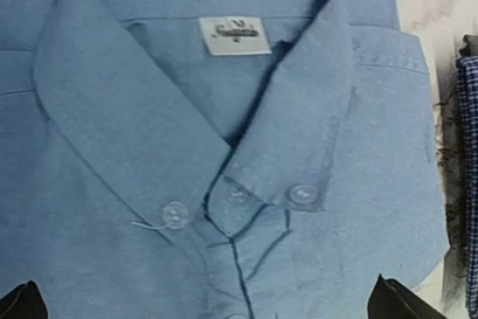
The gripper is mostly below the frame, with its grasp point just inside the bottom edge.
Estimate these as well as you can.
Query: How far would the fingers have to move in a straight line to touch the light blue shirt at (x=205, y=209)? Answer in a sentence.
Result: From the fingertips, the distance to the light blue shirt at (x=205, y=209) comes to 0.08 meters.
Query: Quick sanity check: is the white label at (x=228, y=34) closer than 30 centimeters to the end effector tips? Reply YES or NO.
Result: YES
